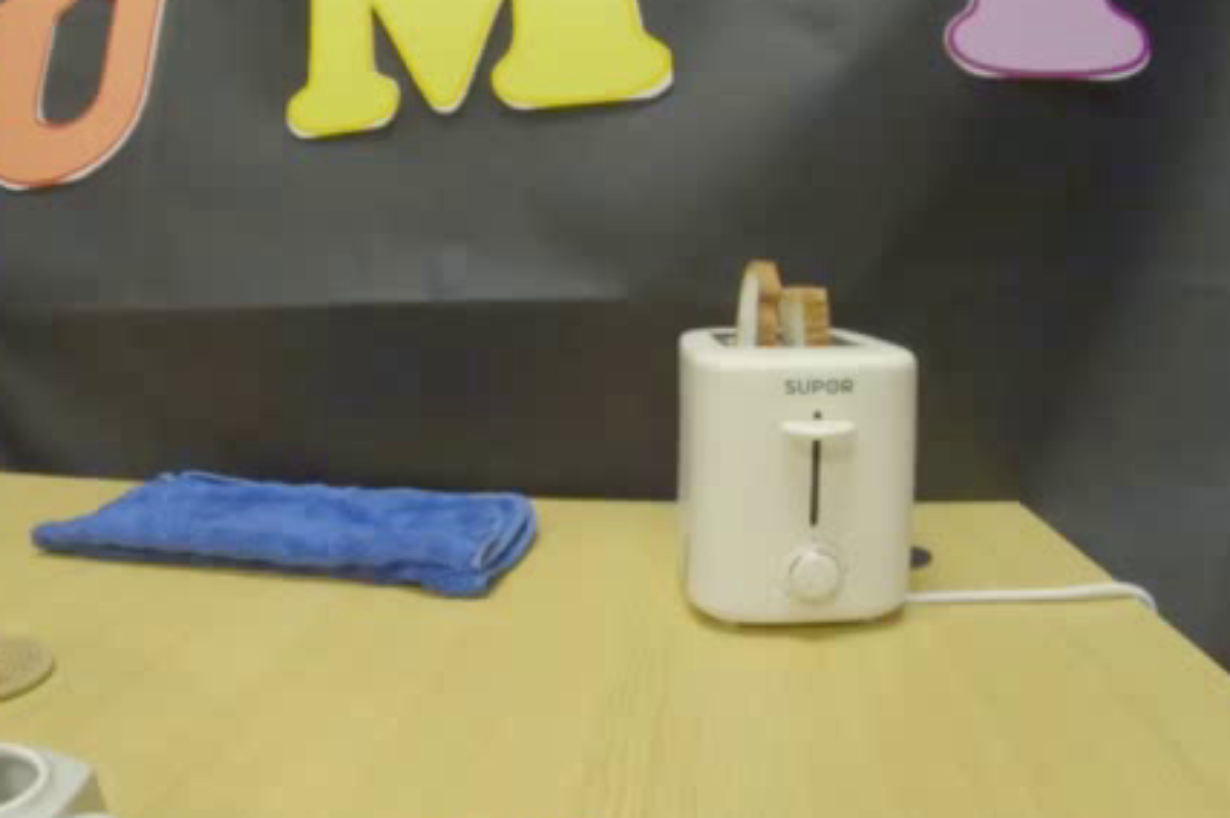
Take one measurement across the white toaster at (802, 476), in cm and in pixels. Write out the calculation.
Actual size ≈ 12.5 cm
Edges: (678, 476), (911, 476)
Size in pixels = 911 - 678 = 233 px
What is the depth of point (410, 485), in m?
0.80
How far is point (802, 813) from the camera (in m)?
0.29
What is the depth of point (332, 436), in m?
0.81
